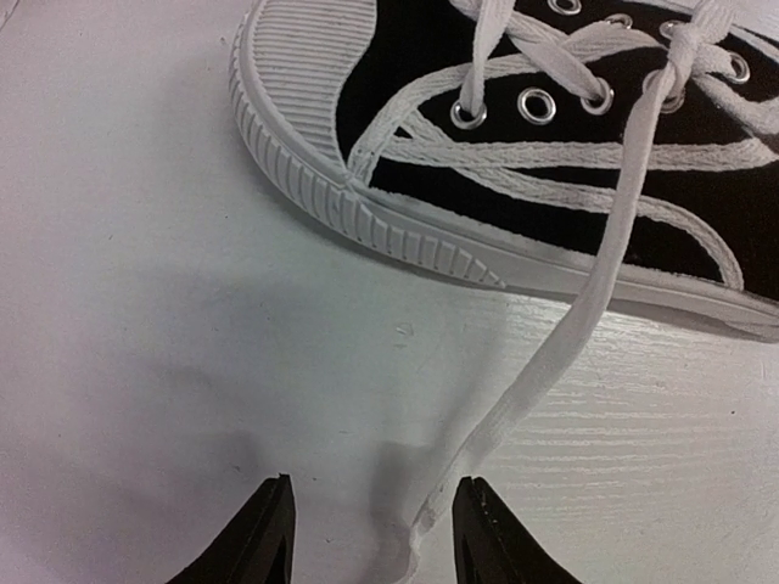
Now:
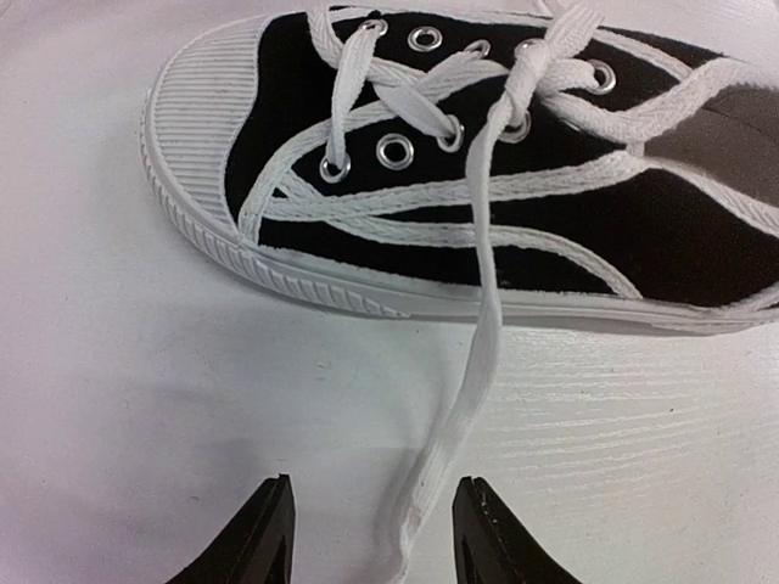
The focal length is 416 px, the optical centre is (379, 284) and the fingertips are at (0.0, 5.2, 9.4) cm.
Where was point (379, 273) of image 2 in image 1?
[501, 231]
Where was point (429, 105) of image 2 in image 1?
[578, 64]
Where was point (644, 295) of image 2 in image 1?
[745, 286]
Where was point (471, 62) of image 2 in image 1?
[622, 30]
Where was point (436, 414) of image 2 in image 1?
[509, 394]
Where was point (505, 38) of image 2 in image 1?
[646, 16]
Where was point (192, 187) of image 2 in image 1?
[296, 117]
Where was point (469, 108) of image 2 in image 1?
[617, 74]
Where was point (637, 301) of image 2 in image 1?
[737, 292]
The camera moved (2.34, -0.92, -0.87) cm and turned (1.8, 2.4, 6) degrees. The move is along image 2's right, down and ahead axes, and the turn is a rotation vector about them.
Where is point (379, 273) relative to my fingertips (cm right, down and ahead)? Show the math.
Same point in image 1: (501, 231)
Lens distortion: small
Corrected for the turn = (501, 231) rotated by (-1.8, -2.4, -6) degrees = (476, 233)
Disparity in x = 476 − 379 = 97 px
Pixels from centre = 476 − 379 = 97 px
Depth = (focal length × move right − pixels from centre × move ahead) / disparity = (416 × 2.34 − 97 × (-0.87)) / 97 = (973.44 − (-84.39)) / 97 = 1057.83 / 97 = 10.9 cm
Right of the camera = (x − centre x) × depth / focal length = (379 − 379) × 10.9 / 416 = 0.0 cm
Down from the camera = (y − centre y) × depth / focal length = (273 − 284) × 10.9 / 416 = -0.3 cm
Offset = (right, down, depth) − fingertips = (0.0, -0.3, 10.9) − (0.0, 5.2, 9.4) = (0.0, -5.5, 1.5) cm
Is that point where the fingertips would close? no
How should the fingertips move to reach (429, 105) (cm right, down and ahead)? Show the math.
Same point in image 1: (578, 64)
Lens distortion: too large to triangulate
Depth ≈ 8.5 cm
Right of the camera ≈ 1.1 cm
Down from the camera ≈ -3.9 cm
Offset = (right, down, depth) − fingertips = (1.1, -3.9, 8.5) − (0.0, 5.2, 9.4) = (1.1, -9.1, -0.9) cm
Is that point where the fingertips would close? no
